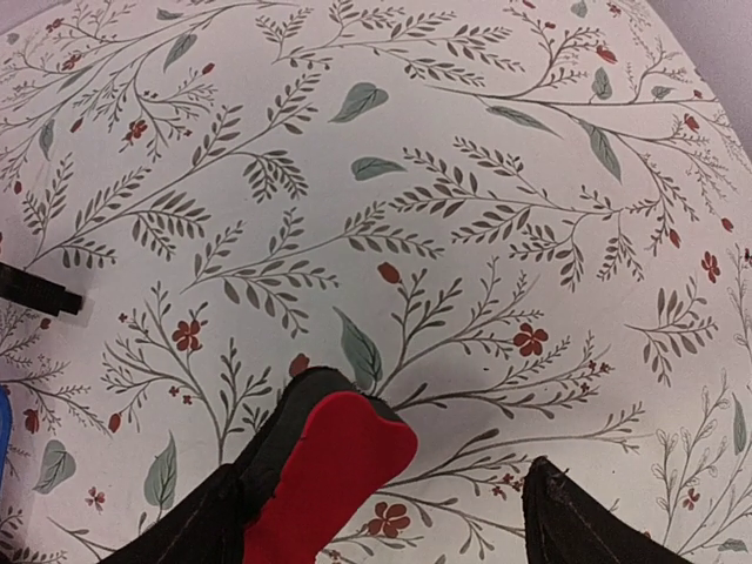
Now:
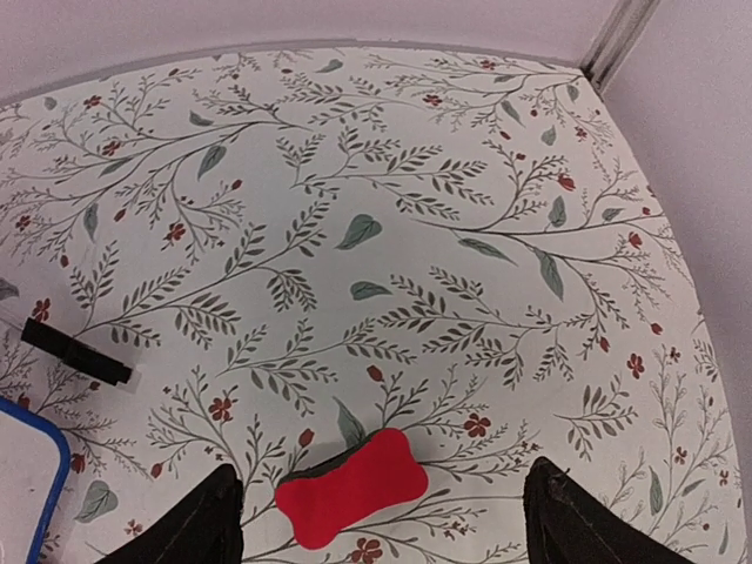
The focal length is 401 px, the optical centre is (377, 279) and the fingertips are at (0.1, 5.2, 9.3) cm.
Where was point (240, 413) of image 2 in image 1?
[211, 338]
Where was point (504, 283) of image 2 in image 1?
[549, 158]
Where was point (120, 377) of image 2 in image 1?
[63, 306]
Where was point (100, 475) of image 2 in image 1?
[55, 433]
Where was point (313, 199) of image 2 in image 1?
[300, 72]
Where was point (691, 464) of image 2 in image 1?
out of view
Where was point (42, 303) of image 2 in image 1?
out of view
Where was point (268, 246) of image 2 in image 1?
[245, 127]
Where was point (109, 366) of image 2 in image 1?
[48, 293]
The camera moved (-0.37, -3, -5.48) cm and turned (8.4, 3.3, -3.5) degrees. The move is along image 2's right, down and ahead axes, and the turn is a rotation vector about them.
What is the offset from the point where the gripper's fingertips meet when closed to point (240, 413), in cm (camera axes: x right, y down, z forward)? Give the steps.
Match in image 1: (211, 338)
Lens distortion: significant, but it mostly cancels in the depth
Without the rotation = (211, 338) rotated by (-8.4, -3.3, 3.5) degrees = (172, 391)
Parallax in x = 172 - 240 = -68 px
Pixels from centre = 172 - 377 = -205 px
Depth = (focal length * move right - pixels from centre * move ahead) / parallax = (401 * (-0.37) - (-205) * (-5.48)) / (-68) = (-148.37 - 1123.4) / (-68) = -1271.77 / (-68) = 18.7 cm
Right of the camera ≈ -7.0 cm
Down from the camera ≈ 6.7 cm
Offset = (right, down, depth) - fingertips = (-7.0, 6.7, 18.7) - (0.1, 5.2, 9.3) = (-7.1, 1.5, 9.4) cm
Between the fingers? no
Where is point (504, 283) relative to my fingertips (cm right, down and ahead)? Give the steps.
Match in image 1: (549, 158)
Lens distortion: too large to triangulate
Depth by eye ≈ 24.4 cm
Right of the camera ≈ 8.0 cm
Down from the camera ≈ 0.3 cm
Offset = (right, down, depth) - fingertips = (8.0, 0.3, 24.4) - (0.1, 5.2, 9.3) = (7.9, -4.9, 15.1) cm
Between the fingers? no
